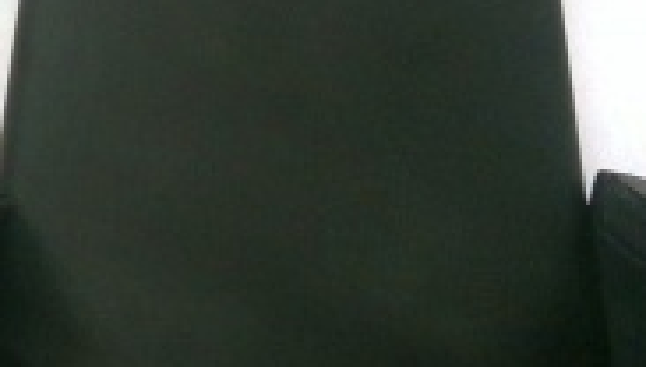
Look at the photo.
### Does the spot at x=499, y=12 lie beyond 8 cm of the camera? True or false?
True.

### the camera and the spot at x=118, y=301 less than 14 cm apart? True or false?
True.

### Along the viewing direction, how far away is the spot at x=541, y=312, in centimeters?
Approx. 10.0 cm.

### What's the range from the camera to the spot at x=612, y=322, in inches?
Approx. 3.9 in.

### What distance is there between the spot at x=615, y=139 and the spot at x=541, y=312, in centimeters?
Approx. 7.1 cm.

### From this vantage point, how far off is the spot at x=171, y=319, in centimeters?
Approx. 9.4 cm.

